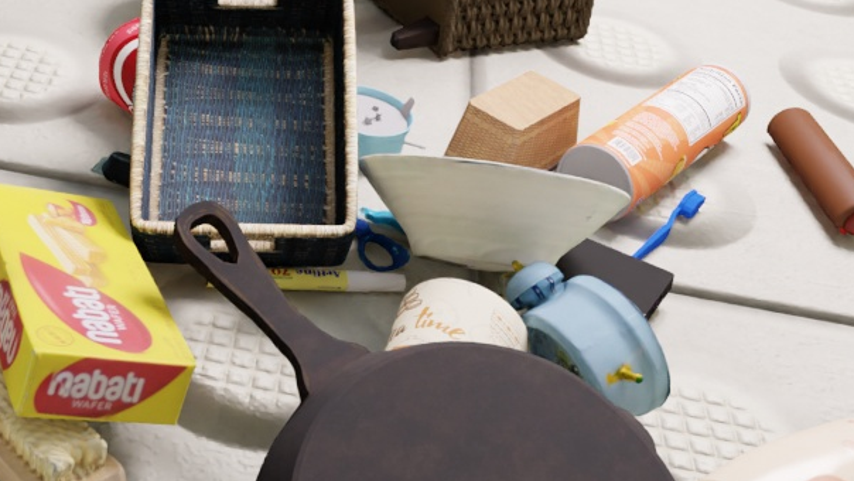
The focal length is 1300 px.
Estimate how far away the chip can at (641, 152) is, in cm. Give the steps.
Edges: (594, 181), (735, 75)
Actual span parallel to the image plane ~ 13.9 cm
Span in pixels = sqrt((735 - 594)**2 + (181 - 75)**2) = 176 px
Depth = focal length * actual span / span in pixels = 1300 * 13.9 / 176 = 102.7 cm
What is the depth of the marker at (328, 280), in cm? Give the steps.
Edges: (273, 280), (406, 281)
Actual span parallel to the image plane ~ 8.8 cm
Span in pixels = sqrt((406 - 273)**2 + (281 - 280)**2) = 133 px
Depth = focal length * actual span / span in pixels = 1300 * 8.8 / 133 = 86.0 cm
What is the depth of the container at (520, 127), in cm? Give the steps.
Edges: (450, 139), (577, 139)
Actual span parallel to the image plane ~ 9.8 cm
Span in pixels = 577 - 450 = 127 px
Depth = focal length * actual span / span in pixels = 1300 * 9.8 / 127 = 100.3 cm
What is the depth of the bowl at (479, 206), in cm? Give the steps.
Edges: (360, 165), (626, 206)
Actual span parallel to the image plane ~ 17.5 cm
Span in pixels = sqrt((626 - 360)**2 + (206 - 165)**2) = 269 px
Depth = focal length * actual span / span in pixels = 1300 * 17.5 / 269 = 84.6 cm
